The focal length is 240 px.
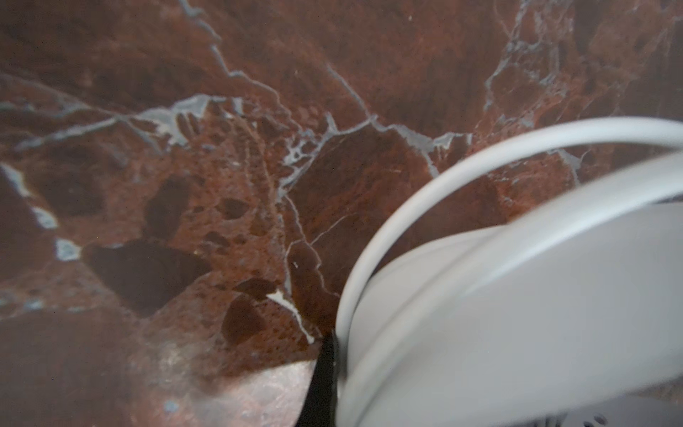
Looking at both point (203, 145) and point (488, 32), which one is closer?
point (203, 145)

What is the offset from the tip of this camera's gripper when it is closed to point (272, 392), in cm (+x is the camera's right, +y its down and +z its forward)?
(-2.6, 1.6, 0.1)

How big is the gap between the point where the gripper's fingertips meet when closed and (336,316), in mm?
12

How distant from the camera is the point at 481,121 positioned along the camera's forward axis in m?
0.101

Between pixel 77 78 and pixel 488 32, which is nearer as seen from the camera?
pixel 77 78

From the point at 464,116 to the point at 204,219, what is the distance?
0.344 feet

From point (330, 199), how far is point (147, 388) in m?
0.087

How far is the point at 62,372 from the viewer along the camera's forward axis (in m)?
0.074

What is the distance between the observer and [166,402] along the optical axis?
0.084 meters

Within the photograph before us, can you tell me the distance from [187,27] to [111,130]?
0.113 ft

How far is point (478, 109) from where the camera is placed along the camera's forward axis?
100 mm

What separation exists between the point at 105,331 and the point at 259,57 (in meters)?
0.093

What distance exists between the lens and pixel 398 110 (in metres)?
0.090

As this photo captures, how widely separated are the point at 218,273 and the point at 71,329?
43 millimetres

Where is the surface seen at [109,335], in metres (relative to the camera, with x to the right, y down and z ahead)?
(-0.073, 0.036, 0.075)

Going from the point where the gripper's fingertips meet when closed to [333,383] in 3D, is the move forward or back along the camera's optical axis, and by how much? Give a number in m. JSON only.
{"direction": "back", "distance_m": 0.023}

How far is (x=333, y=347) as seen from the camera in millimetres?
85

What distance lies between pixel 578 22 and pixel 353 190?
125mm

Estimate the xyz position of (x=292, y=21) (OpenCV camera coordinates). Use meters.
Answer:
(-0.015, -0.056, 0.075)

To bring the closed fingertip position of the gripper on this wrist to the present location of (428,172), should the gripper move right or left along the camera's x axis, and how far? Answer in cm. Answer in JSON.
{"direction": "right", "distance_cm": 3.7}

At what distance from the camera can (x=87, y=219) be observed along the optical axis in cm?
6.9

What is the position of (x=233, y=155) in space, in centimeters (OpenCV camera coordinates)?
(-3.4, -1.7, 7.7)

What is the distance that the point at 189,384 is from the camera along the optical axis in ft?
0.279

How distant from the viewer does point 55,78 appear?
0.204 ft
